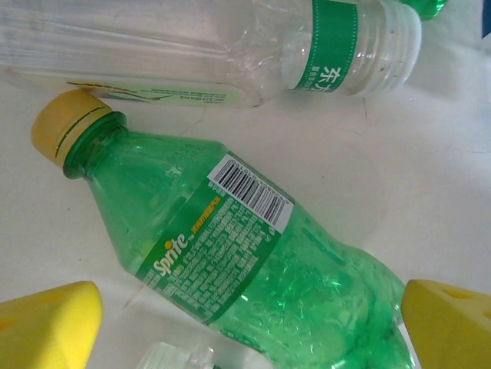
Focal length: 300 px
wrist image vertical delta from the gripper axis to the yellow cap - 4.5 cm up
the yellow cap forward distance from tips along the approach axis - 3.5 cm
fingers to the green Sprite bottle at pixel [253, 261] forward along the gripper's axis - 0.6 cm
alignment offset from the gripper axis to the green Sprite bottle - 0.1 cm to the right, then 0.9 cm up
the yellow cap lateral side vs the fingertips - Left
